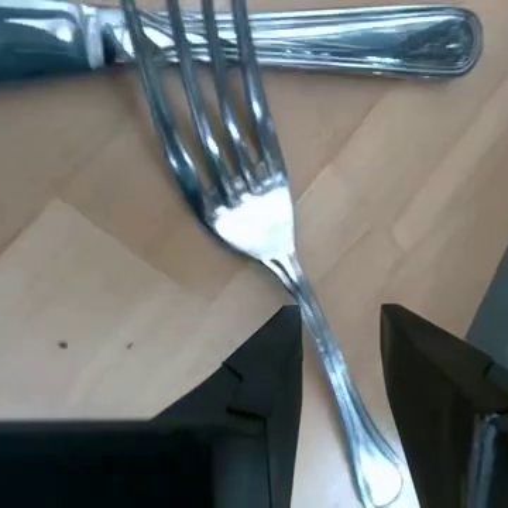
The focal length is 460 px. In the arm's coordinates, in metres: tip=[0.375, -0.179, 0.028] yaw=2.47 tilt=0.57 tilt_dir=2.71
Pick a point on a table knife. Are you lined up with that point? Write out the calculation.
Table knife: at (267, 35)
Going straight down, the gripper lands at: (275, 298)
Gap right in the picture ≈ -0.005 m
Gap up in the picture ≈ 0.069 m
Picture right, in the arm's axes = (cos(yaw), sin(yaw)) = (cos(2.47), sin(2.47)) = (-0.783, 0.622)
Picture up, in the arm's axes = (-sin(yaw), cos(yaw)) = (-0.622, -0.783)
Move = gap right * picture right + gap up * picture up = -0.005 * (-0.783, 0.622) + 0.069 * (-0.622, -0.783) = (-0.039, -0.057) m
New position = tip + move = (0.375, -0.179) + (-0.039, -0.057) = (0.336, -0.236) m
Distance to move = sqrt((-0.039)^2 + (-0.057)^2) = 0.069 m
Lined up (within 0.02 m)? 0.069 >= 0.02, so no
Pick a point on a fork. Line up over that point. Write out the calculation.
Fork: at (253, 212)
Going straight down, the gripper lands at: (275, 298)
Gap right in the picture ≈ -0.008 m
Gap up in the picture ≈ 0.026 m
Picture right, in the arm's axes = (cos(yaw), sin(yaw)) = (cos(2.47), sin(2.47)) = (-0.783, 0.622)
Picture up, in the arm's axes = (-sin(yaw), cos(yaw)) = (-0.622, -0.783)
Move = gap right * picture right + gap up * picture up = -0.008 * (-0.783, 0.622) + 0.026 * (-0.622, -0.783) = (-0.010, -0.025) m
New position = tip + move = (0.375, -0.179) + (-0.010, -0.025) = (0.365, -0.204) m
Distance to move = sqrt((-0.010)^2 + (-0.025)^2) = 0.027 m
Lined up to begin with (within 0.02 m)? 0.027 >= 0.02, so no
